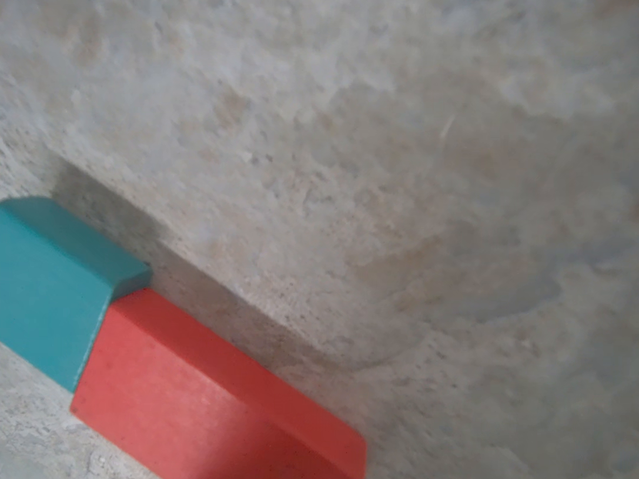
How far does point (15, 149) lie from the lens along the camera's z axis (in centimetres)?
9.4

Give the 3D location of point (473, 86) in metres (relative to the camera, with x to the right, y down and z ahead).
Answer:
(0.027, -0.025, 0.079)

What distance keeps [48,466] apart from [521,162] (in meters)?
0.146

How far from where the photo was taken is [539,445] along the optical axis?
8.5 cm

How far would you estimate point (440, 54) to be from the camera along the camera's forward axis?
0.079m

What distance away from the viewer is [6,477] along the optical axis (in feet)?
0.364

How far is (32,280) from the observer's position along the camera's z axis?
0.077 meters

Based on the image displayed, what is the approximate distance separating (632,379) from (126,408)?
0.102 meters

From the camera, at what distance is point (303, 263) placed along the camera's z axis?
87mm

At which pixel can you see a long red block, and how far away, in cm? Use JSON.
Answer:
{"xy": [217, 412], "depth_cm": 7.6}

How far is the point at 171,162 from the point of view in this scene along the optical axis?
0.089 m

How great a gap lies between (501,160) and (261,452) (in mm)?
70

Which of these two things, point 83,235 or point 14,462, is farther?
point 14,462

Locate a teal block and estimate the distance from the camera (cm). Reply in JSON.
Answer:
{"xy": [46, 284], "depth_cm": 7.7}

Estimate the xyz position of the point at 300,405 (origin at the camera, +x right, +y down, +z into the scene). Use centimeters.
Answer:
(-0.4, 3.4, 8.2)

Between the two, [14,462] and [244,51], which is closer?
[244,51]

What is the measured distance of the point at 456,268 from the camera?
0.083 m
